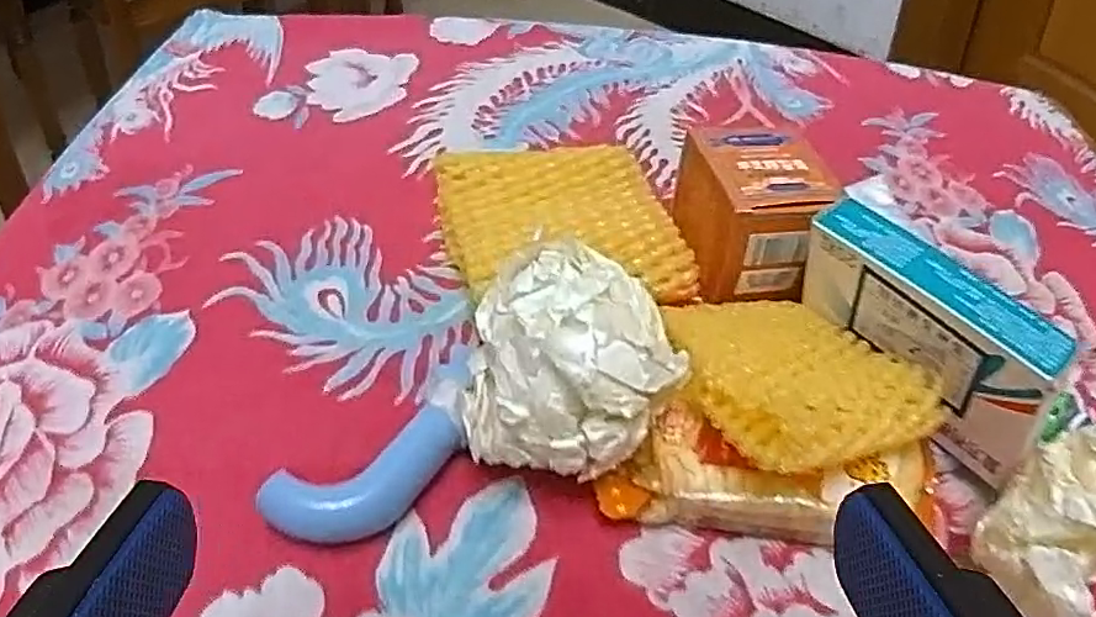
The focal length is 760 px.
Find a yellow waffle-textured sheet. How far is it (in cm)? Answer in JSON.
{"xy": [493, 200], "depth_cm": 26.8}
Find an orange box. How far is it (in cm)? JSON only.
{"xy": [755, 189], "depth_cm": 23.3}
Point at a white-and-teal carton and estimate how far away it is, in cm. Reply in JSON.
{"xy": [884, 284], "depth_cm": 19.8}
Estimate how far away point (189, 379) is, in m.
0.228
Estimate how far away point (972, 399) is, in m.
0.182
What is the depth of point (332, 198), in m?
0.299
